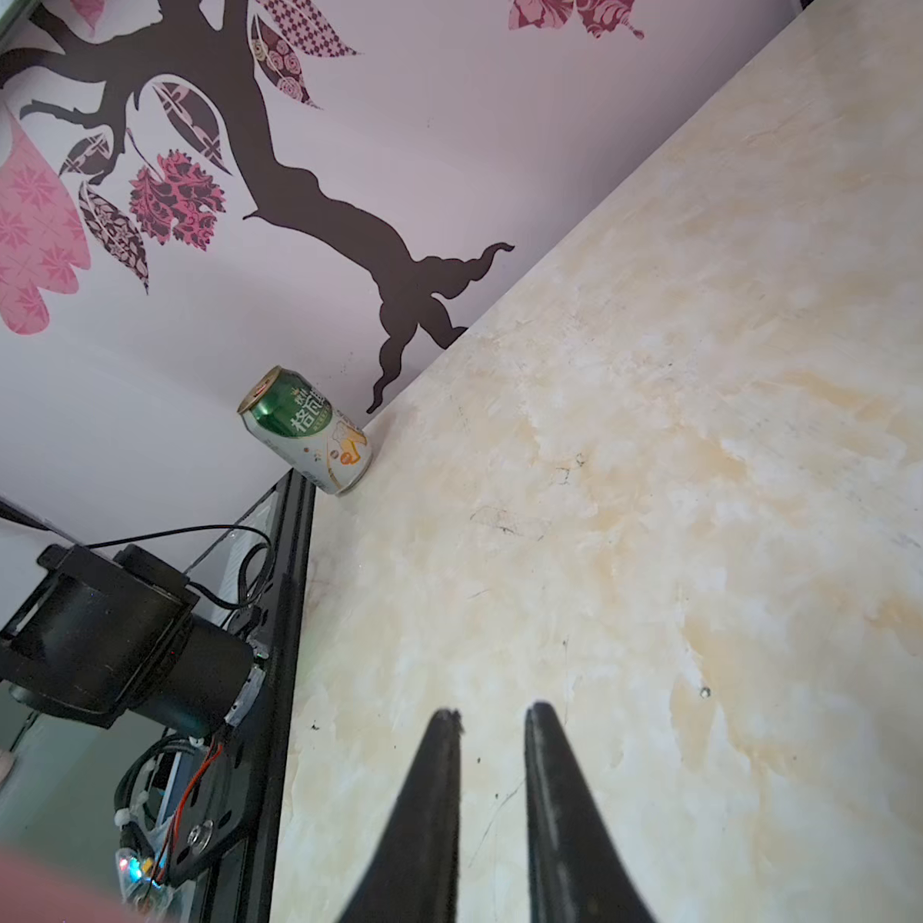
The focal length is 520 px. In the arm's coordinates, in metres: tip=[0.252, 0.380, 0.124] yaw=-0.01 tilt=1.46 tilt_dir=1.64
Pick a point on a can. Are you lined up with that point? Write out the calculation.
Can: pixel (290, 414)
Going straight down, the gripper lands at: (718, 908)
Offset right in the picture: about -0.219 m
Offset up in the picture: about 0.332 m
Picture right, in the arm's axes = (cos(yaw), sin(yaw)) = (cos(-0.01), sin(-0.01)) = (1.000, -0.010)
Picture up, in the arm's axes = (-sin(yaw), cos(yaw)) = (0.010, 1.000)
Move = offset right * picture right + offset up * picture up = -0.219 * (1.000, -0.010) + 0.332 * (0.010, 1.000) = (-0.216, 0.334) m
Goal = tip + move = (0.252, 0.380) + (-0.216, 0.334) = (0.036, 0.714) m
Distance to move = sqrt((-0.216)^2 + 0.334^2) = 0.398 m
Lined up (within 0.02 m)? 0.398 >= 0.02, so no
